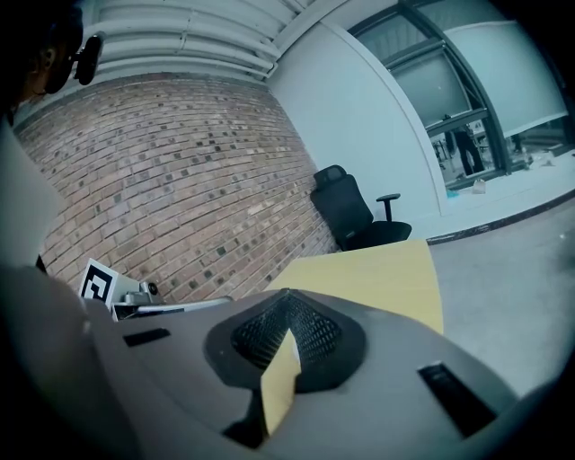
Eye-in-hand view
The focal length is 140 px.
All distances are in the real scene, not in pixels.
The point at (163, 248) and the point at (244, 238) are 43.5 centimeters apart.
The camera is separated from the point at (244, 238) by 78.6 centimeters.
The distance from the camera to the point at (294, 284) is 52.0 centimeters.
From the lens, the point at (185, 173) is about 62.5 centimeters away.
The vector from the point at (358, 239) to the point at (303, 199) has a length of 65.4 centimeters.
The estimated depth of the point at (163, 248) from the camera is 49.7 centimeters.
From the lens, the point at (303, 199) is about 123.8 centimeters away.
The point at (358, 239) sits 122.4 centimeters from the camera.
